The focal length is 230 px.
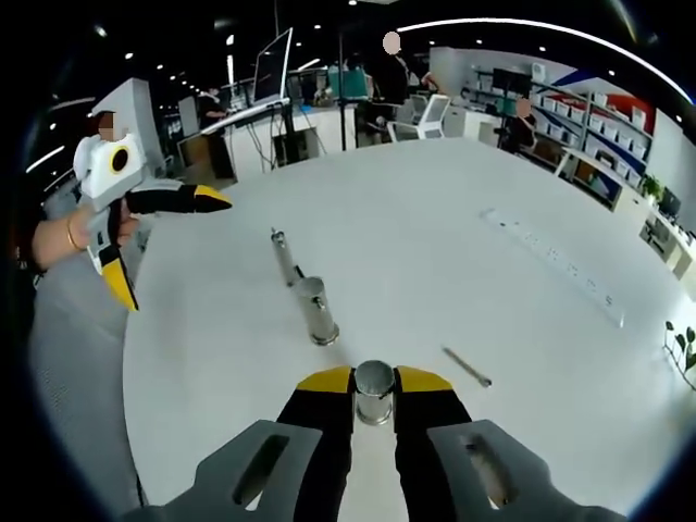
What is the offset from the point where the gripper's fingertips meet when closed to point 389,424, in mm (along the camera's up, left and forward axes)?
(-54, -16, 12)

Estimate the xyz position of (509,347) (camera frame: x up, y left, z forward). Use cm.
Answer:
(-7.7, -13.8, 17.4)

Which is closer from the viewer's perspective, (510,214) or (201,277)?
(201,277)

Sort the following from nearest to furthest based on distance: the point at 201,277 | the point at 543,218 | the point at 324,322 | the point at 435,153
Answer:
1. the point at 324,322
2. the point at 201,277
3. the point at 543,218
4. the point at 435,153

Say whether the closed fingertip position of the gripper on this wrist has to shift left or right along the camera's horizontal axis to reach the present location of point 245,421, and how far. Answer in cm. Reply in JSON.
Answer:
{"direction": "left", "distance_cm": 9.7}

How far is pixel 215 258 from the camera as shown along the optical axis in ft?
0.92

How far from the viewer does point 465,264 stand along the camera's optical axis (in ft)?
0.84

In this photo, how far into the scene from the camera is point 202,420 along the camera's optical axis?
0.13 metres

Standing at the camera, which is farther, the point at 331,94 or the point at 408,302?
the point at 331,94

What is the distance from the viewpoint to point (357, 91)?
1368 mm

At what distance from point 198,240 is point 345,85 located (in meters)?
1.68

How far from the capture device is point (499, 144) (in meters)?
2.82

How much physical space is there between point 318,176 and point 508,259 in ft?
1.30

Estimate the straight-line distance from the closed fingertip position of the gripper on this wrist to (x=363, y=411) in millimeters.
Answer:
28

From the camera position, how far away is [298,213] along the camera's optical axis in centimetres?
35.3

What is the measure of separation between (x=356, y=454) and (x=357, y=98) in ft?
6.21

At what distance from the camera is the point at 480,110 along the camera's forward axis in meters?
2.82

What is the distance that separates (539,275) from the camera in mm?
235

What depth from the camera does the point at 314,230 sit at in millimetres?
315

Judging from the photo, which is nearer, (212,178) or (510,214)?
(510,214)

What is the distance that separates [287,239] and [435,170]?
378mm

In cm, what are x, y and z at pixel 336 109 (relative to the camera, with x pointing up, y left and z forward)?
(139.0, 22.5, 170.6)

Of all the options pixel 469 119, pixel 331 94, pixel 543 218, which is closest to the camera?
pixel 543 218

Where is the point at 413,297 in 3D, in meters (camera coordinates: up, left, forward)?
(-0.032, -0.052, 0.224)

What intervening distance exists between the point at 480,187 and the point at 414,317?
36.1 centimetres

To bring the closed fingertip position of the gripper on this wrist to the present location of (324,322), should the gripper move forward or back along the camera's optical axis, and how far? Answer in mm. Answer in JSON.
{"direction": "forward", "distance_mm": 44}

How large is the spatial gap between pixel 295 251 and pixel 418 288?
15.6cm
